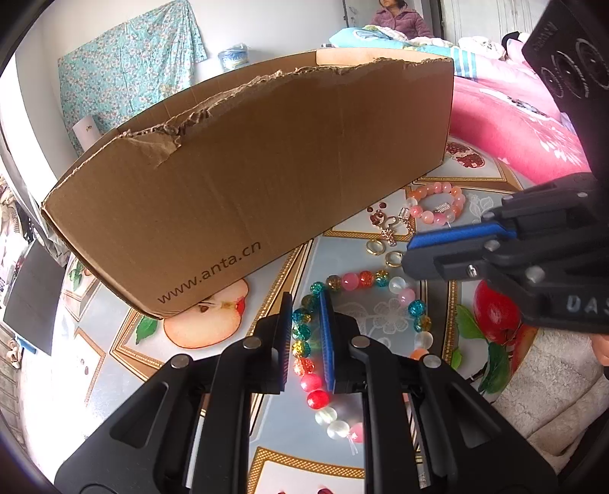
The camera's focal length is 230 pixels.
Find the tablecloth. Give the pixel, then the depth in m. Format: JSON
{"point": [266, 429], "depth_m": 0.10}
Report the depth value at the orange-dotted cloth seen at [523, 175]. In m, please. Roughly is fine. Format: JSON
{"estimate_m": null}
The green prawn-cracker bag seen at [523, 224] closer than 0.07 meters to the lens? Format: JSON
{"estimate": null}
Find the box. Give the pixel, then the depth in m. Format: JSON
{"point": [247, 182], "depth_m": 0.12}
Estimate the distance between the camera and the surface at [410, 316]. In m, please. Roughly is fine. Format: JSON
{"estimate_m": 0.13}
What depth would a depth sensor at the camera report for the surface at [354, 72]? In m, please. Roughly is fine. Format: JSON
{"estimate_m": 0.11}
